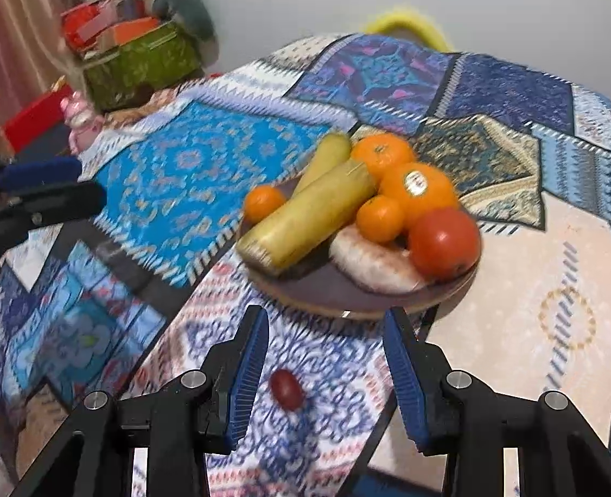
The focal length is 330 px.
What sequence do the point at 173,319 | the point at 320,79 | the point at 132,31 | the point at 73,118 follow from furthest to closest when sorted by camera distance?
the point at 132,31
the point at 73,118
the point at 320,79
the point at 173,319

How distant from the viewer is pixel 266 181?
322 mm

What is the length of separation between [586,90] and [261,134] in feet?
1.705

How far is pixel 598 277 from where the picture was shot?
20.0cm

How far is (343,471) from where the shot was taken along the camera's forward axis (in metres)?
0.163

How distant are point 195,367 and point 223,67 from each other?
1.611m

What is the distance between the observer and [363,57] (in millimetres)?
478

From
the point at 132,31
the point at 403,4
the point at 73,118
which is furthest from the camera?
the point at 132,31

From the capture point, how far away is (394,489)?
15.2 cm

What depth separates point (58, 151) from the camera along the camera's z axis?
0.810 meters

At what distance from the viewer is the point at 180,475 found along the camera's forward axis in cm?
5.0

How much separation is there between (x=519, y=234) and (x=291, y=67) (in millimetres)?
416

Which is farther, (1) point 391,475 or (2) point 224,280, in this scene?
(2) point 224,280

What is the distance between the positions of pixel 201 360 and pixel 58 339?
14.5 centimetres

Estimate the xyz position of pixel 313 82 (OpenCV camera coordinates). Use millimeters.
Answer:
(10, -241, 447)

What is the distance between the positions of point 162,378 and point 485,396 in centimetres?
21.1

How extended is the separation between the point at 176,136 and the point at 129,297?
0.218 meters

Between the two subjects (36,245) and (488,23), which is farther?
(488,23)

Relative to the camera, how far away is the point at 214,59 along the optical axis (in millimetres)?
1437

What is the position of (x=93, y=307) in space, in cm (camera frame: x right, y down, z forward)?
(-19.0, 5.4, 25.5)

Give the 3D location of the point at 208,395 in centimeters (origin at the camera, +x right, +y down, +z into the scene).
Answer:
(-2.4, 3.6, 7.6)

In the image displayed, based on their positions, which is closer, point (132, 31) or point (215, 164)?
point (215, 164)

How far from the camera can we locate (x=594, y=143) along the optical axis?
0.311 meters
